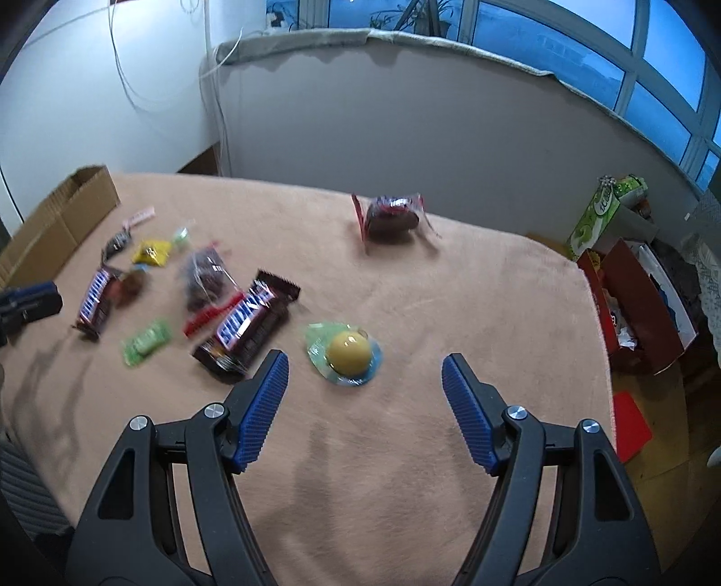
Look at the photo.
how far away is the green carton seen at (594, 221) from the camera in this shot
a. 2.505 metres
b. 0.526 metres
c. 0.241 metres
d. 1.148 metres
b. 0.526 metres
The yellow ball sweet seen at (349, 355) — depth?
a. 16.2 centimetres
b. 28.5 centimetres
a. 16.2 centimetres
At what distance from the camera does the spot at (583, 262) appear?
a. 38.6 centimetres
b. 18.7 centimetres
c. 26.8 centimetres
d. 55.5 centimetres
d. 55.5 centimetres
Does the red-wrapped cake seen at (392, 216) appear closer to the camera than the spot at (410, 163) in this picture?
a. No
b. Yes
b. Yes
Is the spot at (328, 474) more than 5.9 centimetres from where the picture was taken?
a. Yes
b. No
a. Yes
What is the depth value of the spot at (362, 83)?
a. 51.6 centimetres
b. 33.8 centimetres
a. 51.6 centimetres
